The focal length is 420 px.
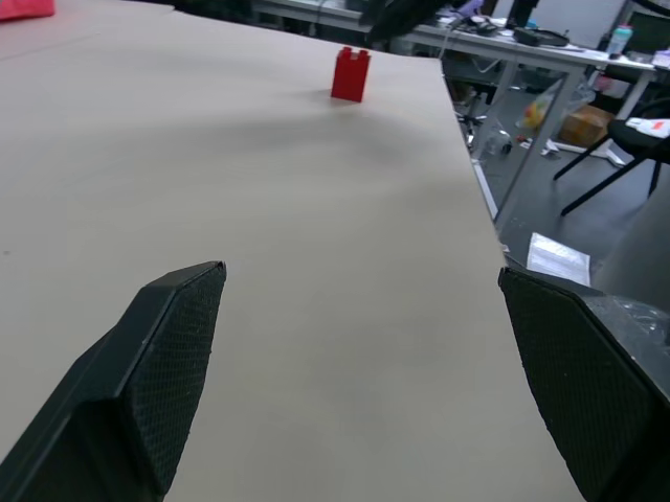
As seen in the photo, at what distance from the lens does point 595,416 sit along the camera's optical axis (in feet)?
0.215

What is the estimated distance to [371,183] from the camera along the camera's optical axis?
27.8 cm

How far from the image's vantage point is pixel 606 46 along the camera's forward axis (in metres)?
1.371

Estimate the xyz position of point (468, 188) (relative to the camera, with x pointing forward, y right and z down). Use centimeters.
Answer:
(29.5, 9.5, -4.6)

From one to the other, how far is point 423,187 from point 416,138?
92mm

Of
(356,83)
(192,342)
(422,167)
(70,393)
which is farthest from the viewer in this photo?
(356,83)

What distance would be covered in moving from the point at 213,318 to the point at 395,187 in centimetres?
20.5

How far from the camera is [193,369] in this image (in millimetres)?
79

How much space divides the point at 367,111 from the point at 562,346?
0.359m

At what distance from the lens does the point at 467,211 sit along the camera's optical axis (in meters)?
0.267

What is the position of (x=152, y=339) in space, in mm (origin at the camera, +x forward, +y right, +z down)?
(64, -28, 14)

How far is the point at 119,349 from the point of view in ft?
0.202

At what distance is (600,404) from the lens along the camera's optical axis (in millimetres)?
65

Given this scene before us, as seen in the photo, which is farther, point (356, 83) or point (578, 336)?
point (356, 83)

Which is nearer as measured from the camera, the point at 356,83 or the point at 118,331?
the point at 118,331

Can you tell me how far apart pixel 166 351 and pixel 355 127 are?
0.321 m

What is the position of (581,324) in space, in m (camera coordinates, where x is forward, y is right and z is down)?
(0.071, 0.043, 0.013)

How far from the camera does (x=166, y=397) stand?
0.226 ft

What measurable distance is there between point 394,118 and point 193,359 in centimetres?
35.7

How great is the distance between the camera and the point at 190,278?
8.1 centimetres

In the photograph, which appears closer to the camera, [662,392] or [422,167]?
[662,392]

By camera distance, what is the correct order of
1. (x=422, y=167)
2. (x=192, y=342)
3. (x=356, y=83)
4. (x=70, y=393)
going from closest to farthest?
1. (x=70, y=393)
2. (x=192, y=342)
3. (x=422, y=167)
4. (x=356, y=83)

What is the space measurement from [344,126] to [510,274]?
0.939ft
